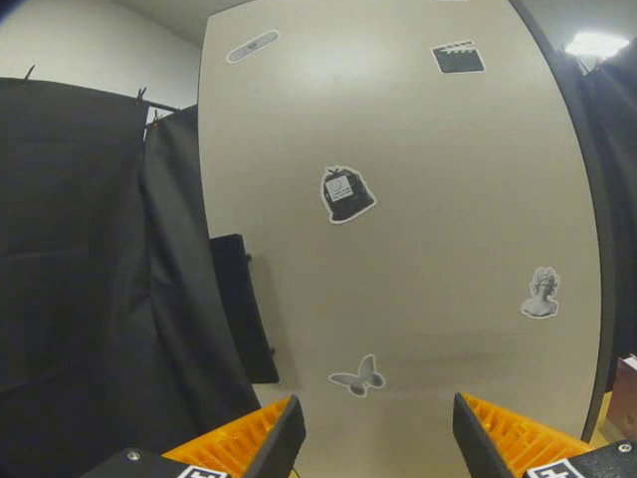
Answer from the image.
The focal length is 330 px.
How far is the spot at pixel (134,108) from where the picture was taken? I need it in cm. 109.2 centimetres.
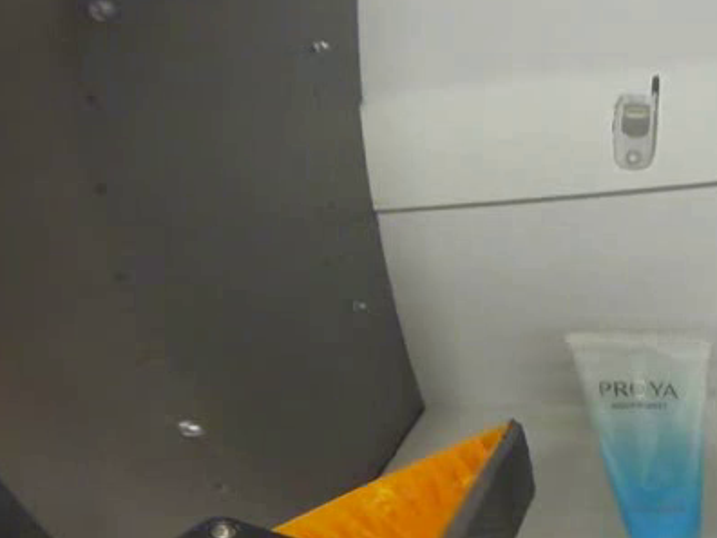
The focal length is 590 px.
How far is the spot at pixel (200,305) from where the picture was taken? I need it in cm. 24.0 centimetres.
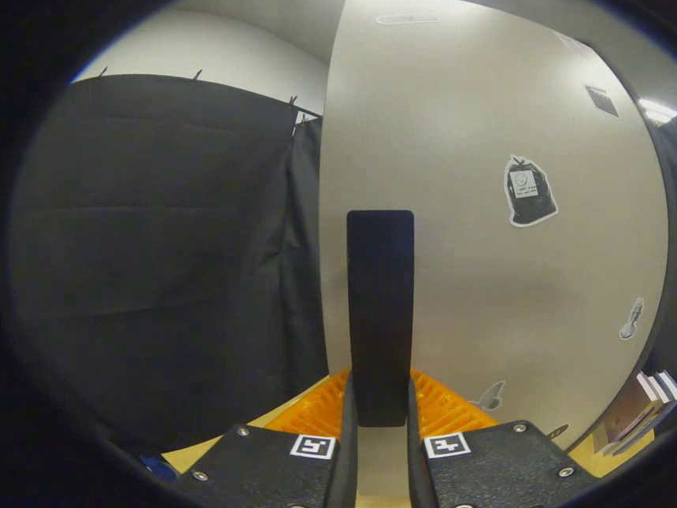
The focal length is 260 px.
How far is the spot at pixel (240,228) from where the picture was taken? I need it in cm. 100.0 centimetres.
